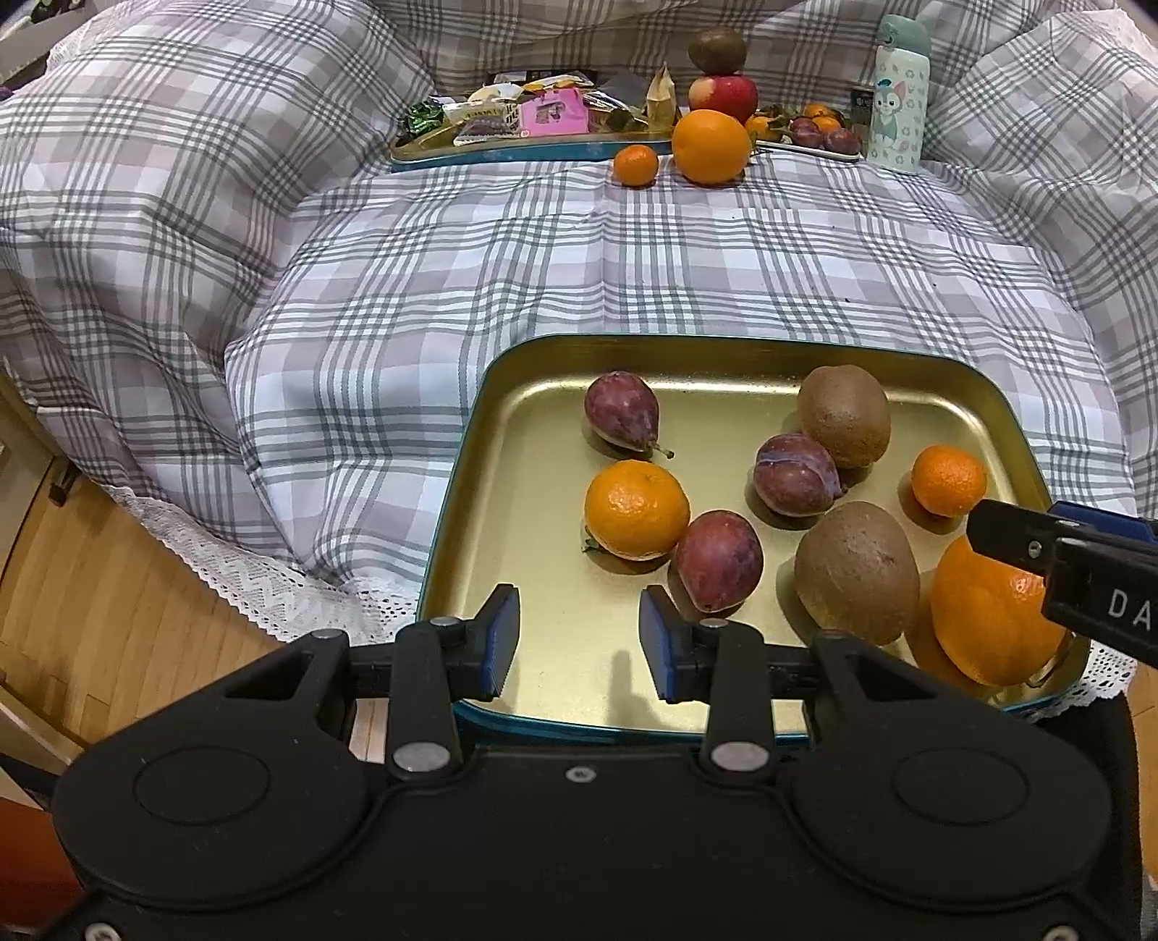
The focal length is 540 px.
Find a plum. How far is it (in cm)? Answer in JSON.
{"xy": [716, 557], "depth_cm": 20.6}
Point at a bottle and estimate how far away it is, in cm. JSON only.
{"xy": [898, 95], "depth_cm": 39.7}
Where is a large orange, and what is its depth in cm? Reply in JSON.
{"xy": [992, 622], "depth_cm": 15.9}
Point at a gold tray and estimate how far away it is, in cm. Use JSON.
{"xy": [527, 433], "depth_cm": 29.0}
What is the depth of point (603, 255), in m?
0.351
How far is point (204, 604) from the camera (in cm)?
88.6
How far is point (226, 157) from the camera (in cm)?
31.1
